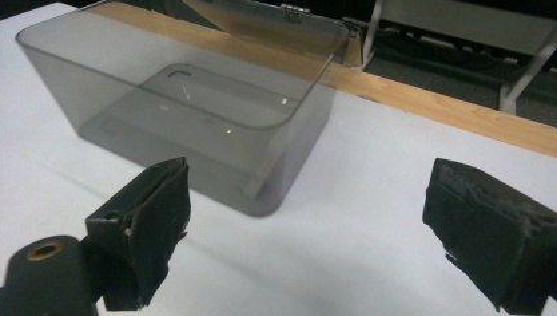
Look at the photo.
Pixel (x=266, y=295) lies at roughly 19.6 cm from the camera.
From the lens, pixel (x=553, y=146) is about 34.4 cm away.
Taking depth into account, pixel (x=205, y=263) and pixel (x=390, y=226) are 14.9 cm apart.
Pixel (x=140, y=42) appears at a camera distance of 33.0 cm.
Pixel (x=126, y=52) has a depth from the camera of 31.9 cm.
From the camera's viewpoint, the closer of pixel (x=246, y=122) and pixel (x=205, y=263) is pixel (x=205, y=263).
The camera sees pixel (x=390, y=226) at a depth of 23.7 cm.
